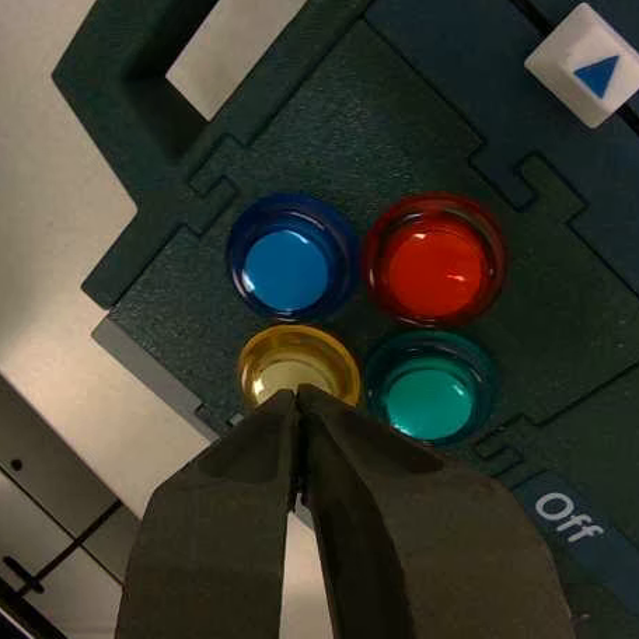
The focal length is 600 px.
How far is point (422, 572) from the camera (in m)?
0.070
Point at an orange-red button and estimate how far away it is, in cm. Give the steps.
Pixel: (433, 265)
Edges: (363, 259), (505, 259)
Span in pixels = 505 - 363 = 142 px
True span ~ 3.1 cm
Distance from the camera = focal length * true span / span in pixels = 600 * 3.1 / 142 = 13.1 cm
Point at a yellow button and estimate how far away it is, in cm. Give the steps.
Pixel: (297, 365)
Edges: (237, 366), (357, 364)
Span in pixels = sqrt((357 - 237)**2 + (366 - 364)**2) = 120 px
True span ~ 3.2 cm
Distance from the camera = focal length * true span / span in pixels = 600 * 3.2 / 120 = 16.0 cm
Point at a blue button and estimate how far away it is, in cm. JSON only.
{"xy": [289, 268], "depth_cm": 14.2}
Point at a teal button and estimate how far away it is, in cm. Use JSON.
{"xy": [430, 390], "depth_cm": 14.5}
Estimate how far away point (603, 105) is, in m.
0.108
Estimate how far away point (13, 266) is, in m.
0.274
